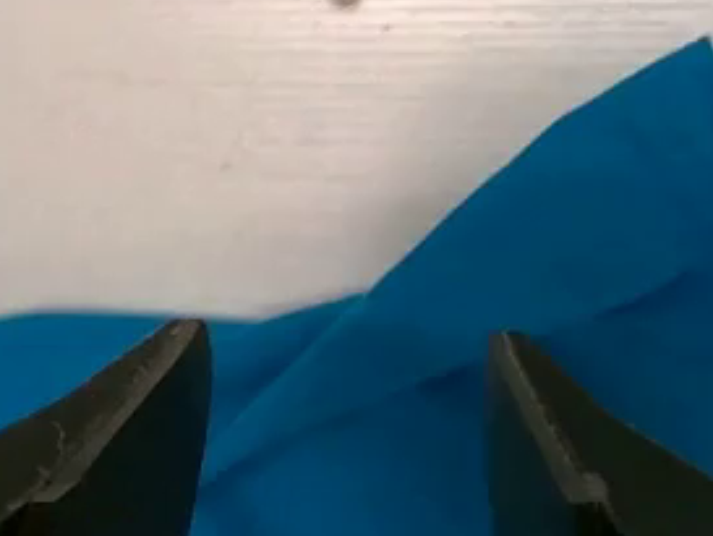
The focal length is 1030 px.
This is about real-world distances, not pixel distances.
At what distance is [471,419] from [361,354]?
2.8cm

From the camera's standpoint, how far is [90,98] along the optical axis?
0.23m

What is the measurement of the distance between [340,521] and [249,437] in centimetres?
2.9

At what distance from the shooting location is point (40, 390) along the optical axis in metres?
0.24

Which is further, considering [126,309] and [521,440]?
[126,309]

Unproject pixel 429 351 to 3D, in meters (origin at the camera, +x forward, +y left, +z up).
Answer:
(0.214, -0.015, -0.017)

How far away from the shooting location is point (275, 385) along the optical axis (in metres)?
0.22

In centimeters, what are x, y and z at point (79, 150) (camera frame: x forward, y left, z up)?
(23.0, 6.2, 2.6)

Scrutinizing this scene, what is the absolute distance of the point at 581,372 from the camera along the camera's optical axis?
0.691 feet

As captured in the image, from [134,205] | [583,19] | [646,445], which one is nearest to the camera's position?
[646,445]

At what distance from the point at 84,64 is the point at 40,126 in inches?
0.70

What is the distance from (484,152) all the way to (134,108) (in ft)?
0.25

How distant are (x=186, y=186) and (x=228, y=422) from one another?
5.2cm

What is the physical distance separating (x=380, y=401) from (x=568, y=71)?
80mm

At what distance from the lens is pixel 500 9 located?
0.21 meters

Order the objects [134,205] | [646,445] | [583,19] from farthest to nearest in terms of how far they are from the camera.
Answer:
[134,205], [583,19], [646,445]

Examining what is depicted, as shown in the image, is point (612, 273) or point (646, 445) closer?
point (646, 445)

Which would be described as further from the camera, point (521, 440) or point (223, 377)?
point (223, 377)

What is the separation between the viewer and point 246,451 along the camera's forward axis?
22.5 cm

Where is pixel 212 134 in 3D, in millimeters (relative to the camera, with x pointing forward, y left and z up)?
(223, 31, 29)

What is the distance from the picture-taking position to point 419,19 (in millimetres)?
210

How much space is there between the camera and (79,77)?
8.95 inches

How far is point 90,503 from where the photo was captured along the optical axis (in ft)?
0.31
